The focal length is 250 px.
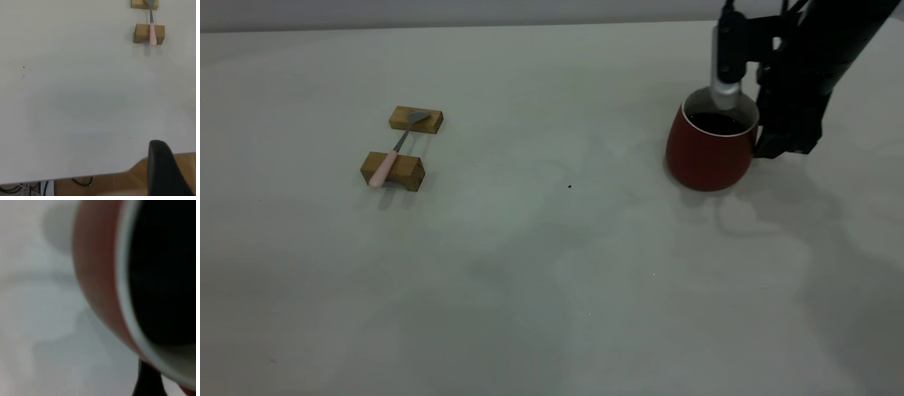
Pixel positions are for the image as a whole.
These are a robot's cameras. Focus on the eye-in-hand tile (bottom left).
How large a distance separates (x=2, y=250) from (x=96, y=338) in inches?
3.24

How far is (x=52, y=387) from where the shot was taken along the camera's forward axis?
0.579 feet

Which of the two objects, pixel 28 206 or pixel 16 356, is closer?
pixel 28 206

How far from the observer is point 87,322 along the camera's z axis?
169mm

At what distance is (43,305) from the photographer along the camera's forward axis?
0.527 feet

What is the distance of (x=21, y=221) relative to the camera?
0.479 feet

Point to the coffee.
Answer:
(181, 273)

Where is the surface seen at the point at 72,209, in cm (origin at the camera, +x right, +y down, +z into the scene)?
(-1.5, -5.2, 14.9)

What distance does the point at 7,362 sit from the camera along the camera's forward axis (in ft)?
0.544

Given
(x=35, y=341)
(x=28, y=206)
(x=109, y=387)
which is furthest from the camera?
(x=109, y=387)

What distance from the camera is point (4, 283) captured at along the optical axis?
15.3 centimetres

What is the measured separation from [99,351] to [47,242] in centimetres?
8.2

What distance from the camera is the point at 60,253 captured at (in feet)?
0.507

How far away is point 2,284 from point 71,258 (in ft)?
0.145

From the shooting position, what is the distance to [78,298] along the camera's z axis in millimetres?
164

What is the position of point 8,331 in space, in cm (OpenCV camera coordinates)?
(-5.7, 2.2, 16.1)

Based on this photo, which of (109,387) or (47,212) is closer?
(47,212)
